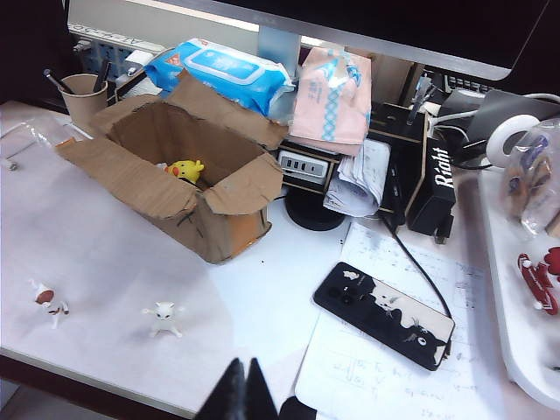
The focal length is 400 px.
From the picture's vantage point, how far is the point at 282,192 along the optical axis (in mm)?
676

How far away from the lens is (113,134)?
0.528m

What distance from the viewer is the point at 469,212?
2.336ft

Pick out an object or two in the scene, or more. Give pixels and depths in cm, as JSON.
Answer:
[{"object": "doll", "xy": [184, 170], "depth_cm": 59.1}, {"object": "wipes pack", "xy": [223, 69], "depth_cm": 61.3}, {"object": "open paper box", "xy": [140, 184], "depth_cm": 45.5}, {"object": "black phone", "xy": [386, 315], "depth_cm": 50.6}]

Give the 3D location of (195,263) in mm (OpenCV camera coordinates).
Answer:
(-122, 75, 544)

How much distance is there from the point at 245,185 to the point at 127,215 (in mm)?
236

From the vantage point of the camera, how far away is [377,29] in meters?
0.517

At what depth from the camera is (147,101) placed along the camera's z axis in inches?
22.19

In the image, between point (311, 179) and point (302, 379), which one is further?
point (311, 179)

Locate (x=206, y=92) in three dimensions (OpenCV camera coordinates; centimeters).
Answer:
(-11.4, -16.8, 57.6)

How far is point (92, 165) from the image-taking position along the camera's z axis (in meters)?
0.470

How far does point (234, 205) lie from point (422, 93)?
0.392 meters

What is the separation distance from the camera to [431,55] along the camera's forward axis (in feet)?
1.713

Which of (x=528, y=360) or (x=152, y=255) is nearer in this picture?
(x=528, y=360)

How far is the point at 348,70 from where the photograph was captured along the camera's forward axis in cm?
61.6

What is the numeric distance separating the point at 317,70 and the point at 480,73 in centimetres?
22.3

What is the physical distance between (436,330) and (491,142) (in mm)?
327
